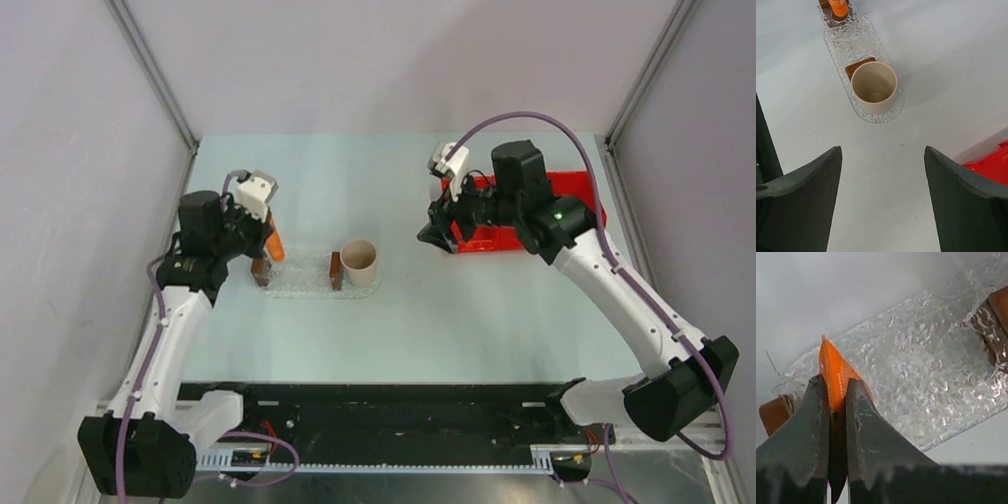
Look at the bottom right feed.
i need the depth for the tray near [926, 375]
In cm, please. 34.7
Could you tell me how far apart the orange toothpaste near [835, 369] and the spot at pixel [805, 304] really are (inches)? 9.6
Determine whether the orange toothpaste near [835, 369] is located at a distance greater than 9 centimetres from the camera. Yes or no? Yes.
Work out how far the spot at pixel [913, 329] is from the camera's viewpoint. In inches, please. 13.9
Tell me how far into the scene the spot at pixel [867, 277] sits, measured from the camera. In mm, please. 361
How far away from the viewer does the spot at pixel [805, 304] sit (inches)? 14.2
